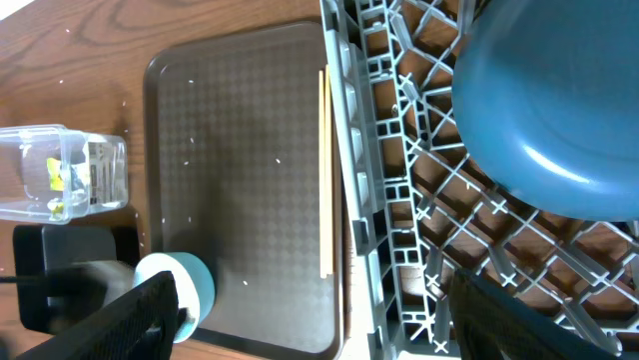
how far behind the point at 346,280, depth-wise, is the point at 147,123? In inches, please. Digits only. 4.0
how far behind the point at 101,296, depth-wise, is the point at 298,221? In inches, please. Digits only. 4.4
how far behind the point at 360,115, depth-wise, is the point at 16,328? In inches, please. Digits only. 13.8
Does the point at 446,208 sit beyond the 17 inches mark from the camera? No.
